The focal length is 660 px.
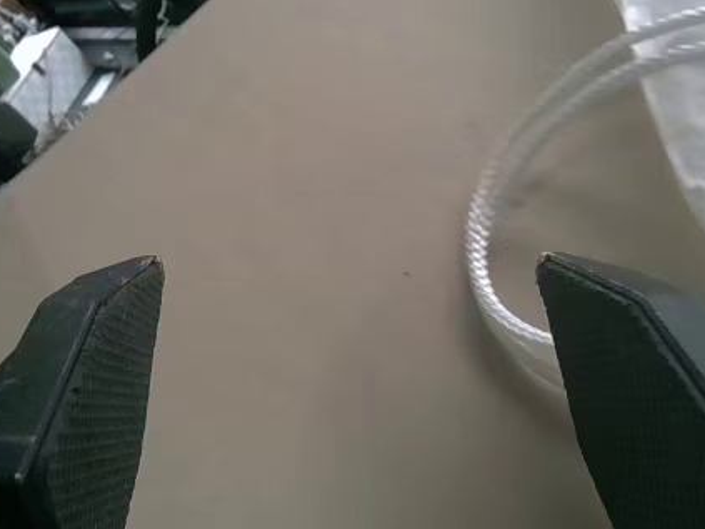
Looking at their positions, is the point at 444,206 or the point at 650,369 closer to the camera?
the point at 650,369

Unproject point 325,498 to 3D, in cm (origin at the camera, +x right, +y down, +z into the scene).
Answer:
(-0.5, 4.2, 11.9)

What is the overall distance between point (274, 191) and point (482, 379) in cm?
8.8

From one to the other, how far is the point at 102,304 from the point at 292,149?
0.395ft

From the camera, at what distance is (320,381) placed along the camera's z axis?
0.137 meters

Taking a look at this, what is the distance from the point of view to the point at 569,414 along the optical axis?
10.2cm

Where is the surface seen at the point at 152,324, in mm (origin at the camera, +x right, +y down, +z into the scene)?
(-29, 9, 95)

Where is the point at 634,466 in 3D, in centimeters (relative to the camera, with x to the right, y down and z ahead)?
(3.1, 2.2, 7.6)

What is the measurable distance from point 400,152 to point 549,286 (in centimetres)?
7.1

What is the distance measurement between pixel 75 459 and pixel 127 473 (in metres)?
0.018

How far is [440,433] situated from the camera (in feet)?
0.381

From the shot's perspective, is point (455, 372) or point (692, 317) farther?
point (455, 372)

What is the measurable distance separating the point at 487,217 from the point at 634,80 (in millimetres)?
38

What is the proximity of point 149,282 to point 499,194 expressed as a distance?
0.256 feet

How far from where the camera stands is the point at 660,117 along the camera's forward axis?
0.392 feet

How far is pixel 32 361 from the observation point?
0.216 ft

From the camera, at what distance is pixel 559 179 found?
0.454 ft

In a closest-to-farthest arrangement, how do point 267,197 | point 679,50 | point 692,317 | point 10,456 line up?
1. point 10,456
2. point 692,317
3. point 679,50
4. point 267,197

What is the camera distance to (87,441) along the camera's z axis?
6.6cm

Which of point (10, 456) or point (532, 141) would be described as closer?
point (10, 456)

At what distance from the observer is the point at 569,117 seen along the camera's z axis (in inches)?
5.52

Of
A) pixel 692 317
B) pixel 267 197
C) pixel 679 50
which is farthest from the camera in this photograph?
pixel 267 197

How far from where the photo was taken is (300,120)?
0.195m
